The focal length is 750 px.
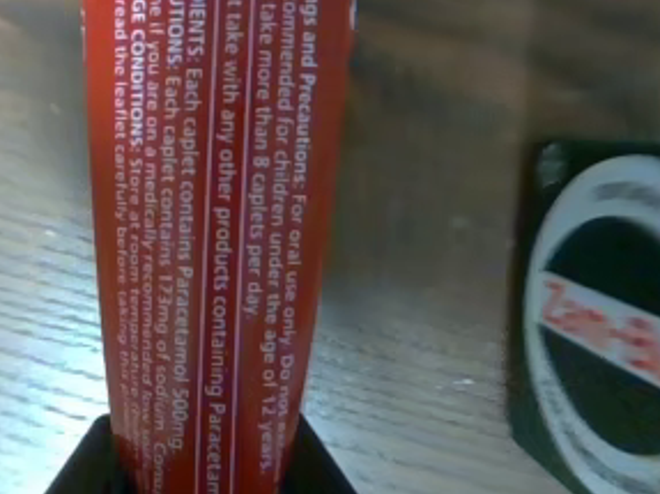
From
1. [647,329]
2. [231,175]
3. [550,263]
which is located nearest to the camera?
[231,175]

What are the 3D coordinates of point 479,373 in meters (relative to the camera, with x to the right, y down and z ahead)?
(0.030, 0.026, 0.165)

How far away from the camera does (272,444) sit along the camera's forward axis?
0.240 ft

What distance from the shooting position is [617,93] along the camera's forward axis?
0.522 ft

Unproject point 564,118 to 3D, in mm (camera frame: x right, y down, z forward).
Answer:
(46, -26, 159)

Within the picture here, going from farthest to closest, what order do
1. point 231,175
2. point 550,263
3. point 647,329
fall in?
point 550,263, point 647,329, point 231,175

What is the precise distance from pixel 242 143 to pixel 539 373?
0.10 metres

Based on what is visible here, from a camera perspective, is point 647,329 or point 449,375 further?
point 449,375

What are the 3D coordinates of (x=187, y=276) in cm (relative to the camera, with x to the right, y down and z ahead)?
(-1.3, 0.3, 6.5)

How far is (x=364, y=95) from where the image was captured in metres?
0.15

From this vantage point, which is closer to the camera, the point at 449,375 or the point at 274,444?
the point at 274,444

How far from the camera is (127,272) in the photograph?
0.219 feet

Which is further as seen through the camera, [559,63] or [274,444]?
[559,63]

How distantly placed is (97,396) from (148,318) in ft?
0.33

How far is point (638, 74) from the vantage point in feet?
0.52

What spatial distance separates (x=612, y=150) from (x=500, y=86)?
1.26 inches

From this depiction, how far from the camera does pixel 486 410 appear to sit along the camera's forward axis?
16.7cm

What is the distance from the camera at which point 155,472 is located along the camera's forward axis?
0.07 metres

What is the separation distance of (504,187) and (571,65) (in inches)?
1.07

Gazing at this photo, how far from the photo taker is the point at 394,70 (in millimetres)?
154

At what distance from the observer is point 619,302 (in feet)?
0.42

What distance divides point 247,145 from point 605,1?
0.12 m
